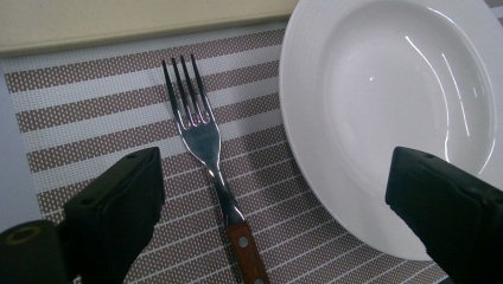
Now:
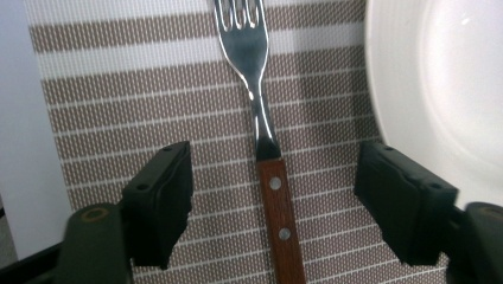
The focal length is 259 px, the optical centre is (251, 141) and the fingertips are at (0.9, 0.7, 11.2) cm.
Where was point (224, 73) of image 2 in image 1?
[189, 162]
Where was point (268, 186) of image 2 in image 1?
[238, 245]
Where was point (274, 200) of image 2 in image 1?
[245, 256]
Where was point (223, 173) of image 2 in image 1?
[200, 242]
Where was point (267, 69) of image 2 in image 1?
[222, 152]
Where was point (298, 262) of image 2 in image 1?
out of view
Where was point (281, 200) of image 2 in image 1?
[251, 255]
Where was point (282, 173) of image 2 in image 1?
[248, 232]
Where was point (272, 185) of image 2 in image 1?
[241, 244]
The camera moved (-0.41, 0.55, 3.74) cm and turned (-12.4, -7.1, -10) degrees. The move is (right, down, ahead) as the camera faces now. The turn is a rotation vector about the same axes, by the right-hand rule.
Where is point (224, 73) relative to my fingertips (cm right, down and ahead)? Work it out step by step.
Match in image 1: (189, 162)
Lens distortion: small
Without the rotation = (189, 162) rotated by (12.4, 7.1, 10) degrees = (224, 98)
Shift in y = 98 - 73 = 25 px
Pixels from centre = 98 - 141 = -43 px
Depth = (focal length * move down - pixels from centre * move ahead) / shift = (259 * 0.55 - (-43) * 3.74) / 25 = (142.45 - (-160.82)) / 25 = 303.27 / 25 = 12.1 cm
Right of the camera = (x - centre x) * depth / focal length = (224 - 251) * 12.1 / 259 = -1.3 cm
Down from the camera = (y - centre y) * depth / focal length = (73 - 141) * 12.1 / 259 = -3.2 cm
Offset = (right, down, depth) - fingertips = (-1.3, -3.2, 12.1) - (0.9, 0.7, 11.2) = (-2.2, -3.9, 0.9) cm
Between the fingers? no
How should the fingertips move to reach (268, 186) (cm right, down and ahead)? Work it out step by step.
Match in image 1: (238, 245)
Lens distortion: small
Without the rotation = (238, 245) rotated by (12.4, 7.1, 10) degrees = (258, 183)
Shift in x = 258 - 268 = -10 px
Pixels from centre = 258 - 251 = 7 px
Depth = (focal length * move right - pixels from centre * move ahead) / shift = (259 * (-0.41) - 7 * 3.74) / (-10) = (-106.19 - 26.18) / (-10) = -132.37 / (-10) = 13.2 cm
Right of the camera = (x - centre x) * depth / focal length = (268 - 251) * 13.2 / 259 = 0.9 cm
Down from the camera = (y - centre y) * depth / focal length = (186 - 141) * 13.2 / 259 = 2.3 cm
Offset = (right, down, depth) - fingertips = (0.9, 2.3, 13.2) - (0.9, 0.7, 11.2) = (0.0, 1.6, 2.0) cm
Between the fingers? no
